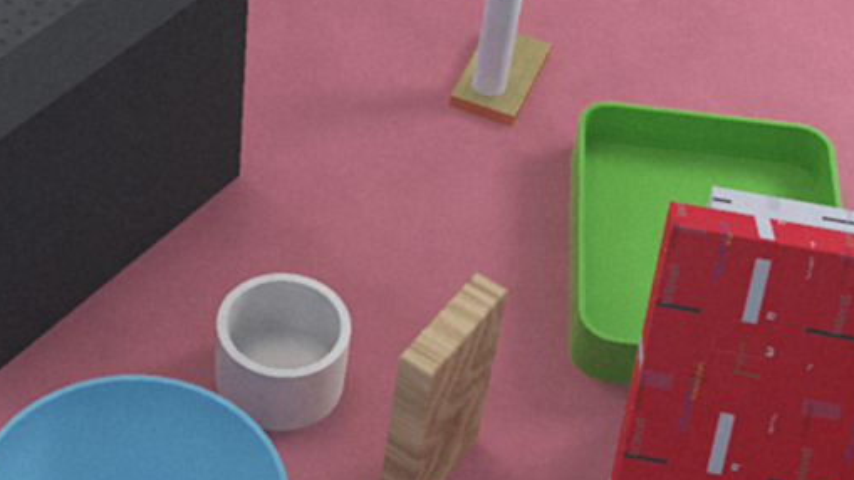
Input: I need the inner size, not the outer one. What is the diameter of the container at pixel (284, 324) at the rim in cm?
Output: 4.9 cm
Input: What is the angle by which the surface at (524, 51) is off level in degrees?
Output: 0 degrees
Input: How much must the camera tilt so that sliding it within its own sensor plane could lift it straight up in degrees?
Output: 47 degrees
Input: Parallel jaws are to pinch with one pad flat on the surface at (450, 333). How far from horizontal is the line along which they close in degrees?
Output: 90 degrees
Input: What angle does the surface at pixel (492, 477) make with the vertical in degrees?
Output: 90 degrees
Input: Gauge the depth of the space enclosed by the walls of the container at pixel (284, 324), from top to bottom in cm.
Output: 3.3 cm
